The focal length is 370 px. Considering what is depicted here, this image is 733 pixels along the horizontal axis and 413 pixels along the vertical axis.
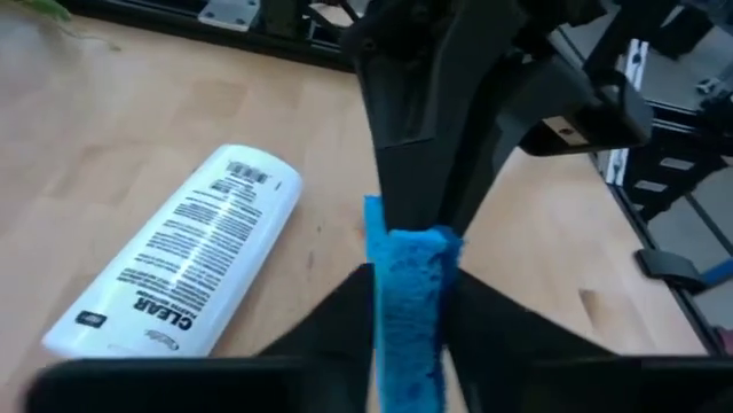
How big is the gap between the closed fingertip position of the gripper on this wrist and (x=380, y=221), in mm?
19

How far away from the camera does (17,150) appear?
0.25 meters

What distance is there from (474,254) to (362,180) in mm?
105

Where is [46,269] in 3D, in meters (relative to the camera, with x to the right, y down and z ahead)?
(-0.177, 0.032, 0.202)

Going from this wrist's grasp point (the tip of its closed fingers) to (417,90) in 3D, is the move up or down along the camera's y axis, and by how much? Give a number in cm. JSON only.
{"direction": "up", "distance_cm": 5.5}

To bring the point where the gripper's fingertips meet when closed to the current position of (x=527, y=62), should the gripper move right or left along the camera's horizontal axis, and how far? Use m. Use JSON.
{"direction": "right", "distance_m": 0.040}

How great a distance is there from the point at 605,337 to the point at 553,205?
12.5cm

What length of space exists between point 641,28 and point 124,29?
528 millimetres

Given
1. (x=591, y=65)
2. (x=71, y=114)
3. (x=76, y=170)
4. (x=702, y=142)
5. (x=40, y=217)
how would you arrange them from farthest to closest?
(x=702, y=142), (x=591, y=65), (x=71, y=114), (x=76, y=170), (x=40, y=217)

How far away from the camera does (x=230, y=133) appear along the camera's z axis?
0.30 meters

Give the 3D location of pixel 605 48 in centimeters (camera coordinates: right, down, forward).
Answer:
(26.0, -17.8, 40.4)

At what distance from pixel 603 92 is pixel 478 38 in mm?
70

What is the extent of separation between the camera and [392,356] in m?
0.10

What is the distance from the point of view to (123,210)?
236 millimetres

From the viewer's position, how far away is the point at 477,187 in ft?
0.37

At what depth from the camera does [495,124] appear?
11.4cm

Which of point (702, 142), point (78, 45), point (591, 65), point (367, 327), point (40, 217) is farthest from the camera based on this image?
point (702, 142)

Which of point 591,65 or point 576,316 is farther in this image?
point 591,65

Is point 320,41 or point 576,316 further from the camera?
point 320,41

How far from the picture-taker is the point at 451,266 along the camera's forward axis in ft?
0.31

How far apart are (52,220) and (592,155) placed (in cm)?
48.9

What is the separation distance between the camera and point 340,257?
0.25 m

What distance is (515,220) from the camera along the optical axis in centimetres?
31.4

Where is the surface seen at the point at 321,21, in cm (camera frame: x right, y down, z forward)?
(-5.0, -19.7, 38.4)

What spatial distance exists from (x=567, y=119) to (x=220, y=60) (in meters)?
0.34

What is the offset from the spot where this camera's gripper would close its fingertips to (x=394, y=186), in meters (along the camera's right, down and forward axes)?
(-0.003, -0.026, 0.002)

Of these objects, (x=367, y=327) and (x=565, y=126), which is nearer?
(x=367, y=327)
